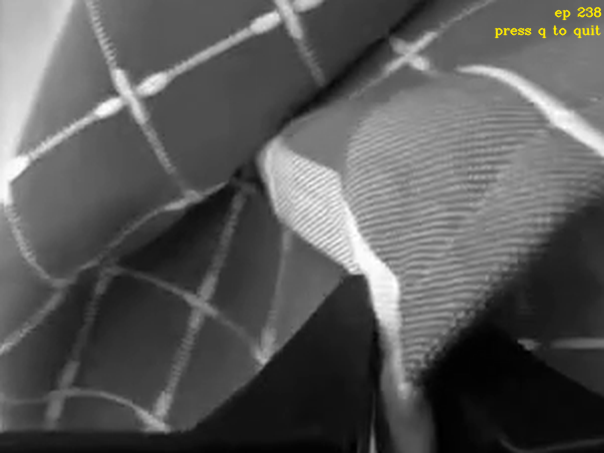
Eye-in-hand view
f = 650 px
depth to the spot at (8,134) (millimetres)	277
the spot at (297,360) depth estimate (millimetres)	71
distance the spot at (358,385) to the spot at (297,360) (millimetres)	8
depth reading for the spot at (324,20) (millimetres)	144
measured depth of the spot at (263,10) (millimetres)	142
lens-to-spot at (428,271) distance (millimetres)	88
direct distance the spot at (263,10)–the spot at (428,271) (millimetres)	81
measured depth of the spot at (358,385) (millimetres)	65
